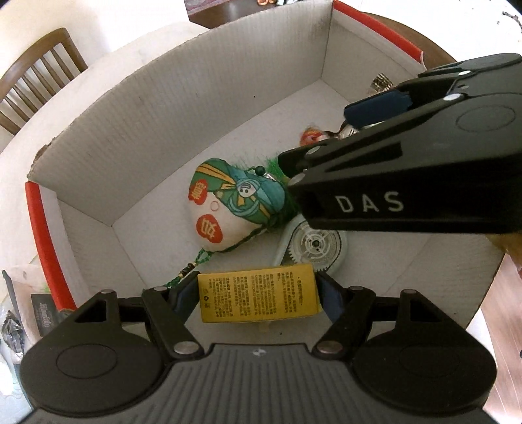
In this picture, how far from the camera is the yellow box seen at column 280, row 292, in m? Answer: It's about 0.128 metres away.
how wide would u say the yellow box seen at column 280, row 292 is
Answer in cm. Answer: I'd put it at 2.8 centimetres.
